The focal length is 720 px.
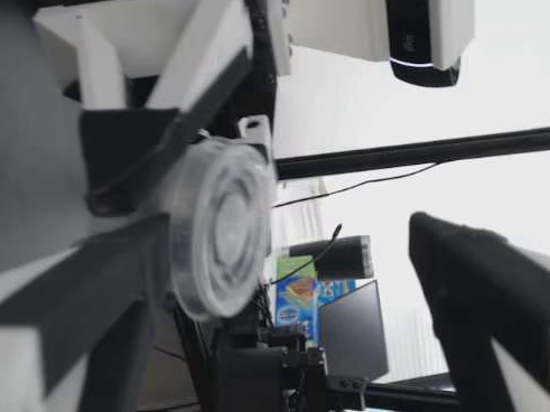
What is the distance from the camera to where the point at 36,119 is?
0.461 meters

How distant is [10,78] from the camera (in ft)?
1.416

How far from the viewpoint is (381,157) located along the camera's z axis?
794 millimetres

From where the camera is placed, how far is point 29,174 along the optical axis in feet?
1.452

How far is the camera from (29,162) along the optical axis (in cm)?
44.4

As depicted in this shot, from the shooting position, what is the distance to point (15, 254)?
412 millimetres

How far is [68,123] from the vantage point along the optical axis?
511 millimetres

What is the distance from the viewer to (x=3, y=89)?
0.422m
